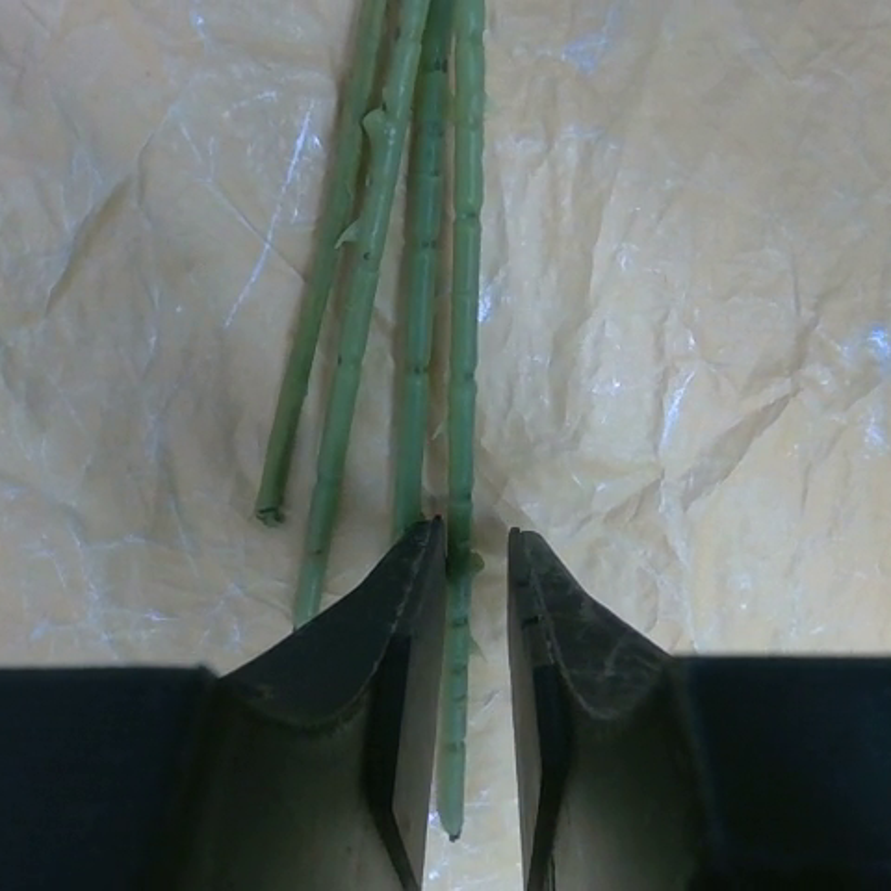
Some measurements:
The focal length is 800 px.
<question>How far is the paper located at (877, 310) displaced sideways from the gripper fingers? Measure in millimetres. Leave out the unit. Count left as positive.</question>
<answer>-78</answer>
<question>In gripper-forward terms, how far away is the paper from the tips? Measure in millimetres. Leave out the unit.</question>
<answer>36</answer>
